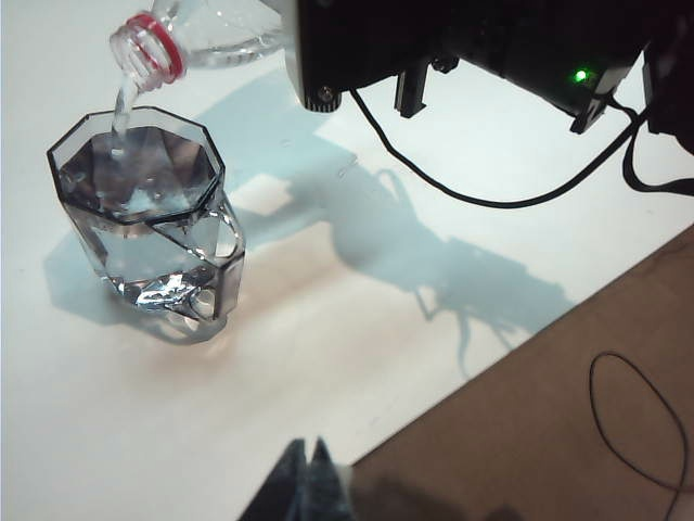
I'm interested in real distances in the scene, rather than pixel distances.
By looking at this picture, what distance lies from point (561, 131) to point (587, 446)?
0.328m

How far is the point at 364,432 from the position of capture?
0.295 meters

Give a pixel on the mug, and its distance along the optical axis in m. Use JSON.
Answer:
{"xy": [142, 223], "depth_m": 0.224}

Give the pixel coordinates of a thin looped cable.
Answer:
(640, 423)

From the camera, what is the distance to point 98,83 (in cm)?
41.2

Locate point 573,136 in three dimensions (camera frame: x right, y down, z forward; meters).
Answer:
(0.226, -0.131, 0.516)

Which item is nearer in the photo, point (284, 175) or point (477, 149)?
point (284, 175)

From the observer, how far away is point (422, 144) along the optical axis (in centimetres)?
45.6

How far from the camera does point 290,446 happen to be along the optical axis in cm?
27.5

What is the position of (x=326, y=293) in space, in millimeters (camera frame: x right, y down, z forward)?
(-21, 22, 343)

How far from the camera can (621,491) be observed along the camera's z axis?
30.9cm

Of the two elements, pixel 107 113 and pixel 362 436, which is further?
pixel 362 436

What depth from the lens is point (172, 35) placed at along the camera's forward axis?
230 mm

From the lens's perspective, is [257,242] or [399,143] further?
[399,143]

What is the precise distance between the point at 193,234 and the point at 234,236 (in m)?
0.019

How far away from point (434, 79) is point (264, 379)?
1.212ft

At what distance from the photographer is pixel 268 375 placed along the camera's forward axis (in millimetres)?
302

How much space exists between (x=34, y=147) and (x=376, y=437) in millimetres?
319

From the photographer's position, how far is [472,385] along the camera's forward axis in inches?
12.90
